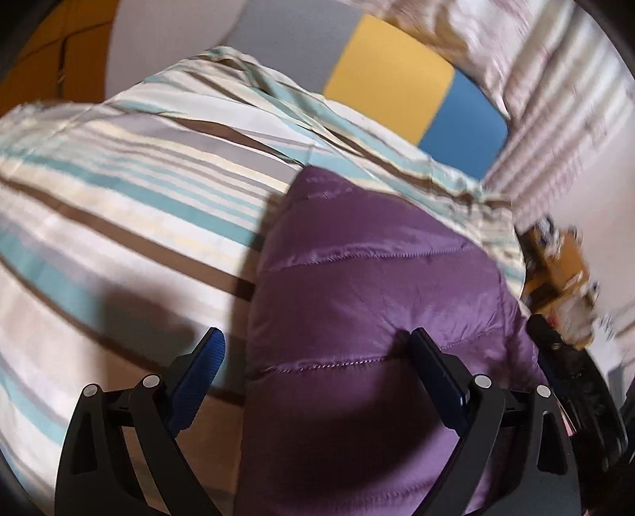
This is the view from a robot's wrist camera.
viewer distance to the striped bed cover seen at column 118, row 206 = 6.5 inches
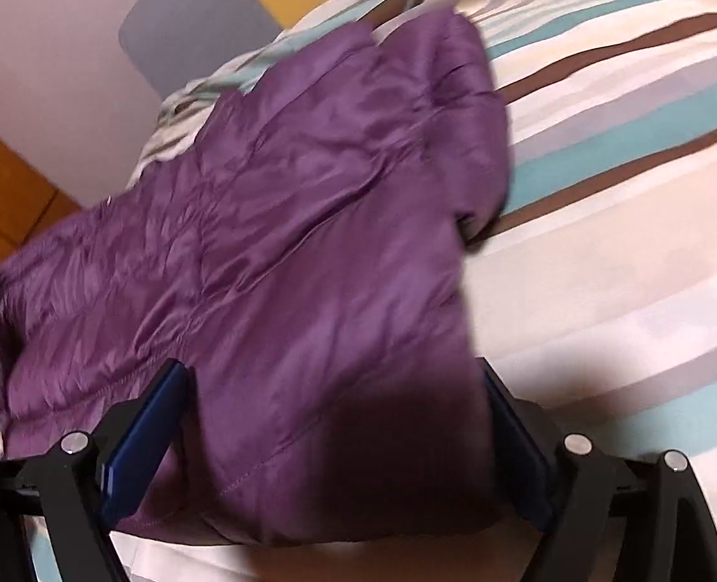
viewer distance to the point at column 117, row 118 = 50.0 inches
